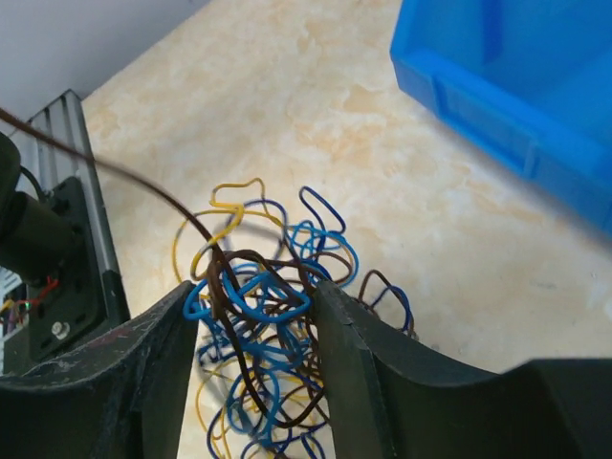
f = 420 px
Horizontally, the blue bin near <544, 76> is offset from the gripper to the right.
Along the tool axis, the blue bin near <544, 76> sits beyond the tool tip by 165 mm.
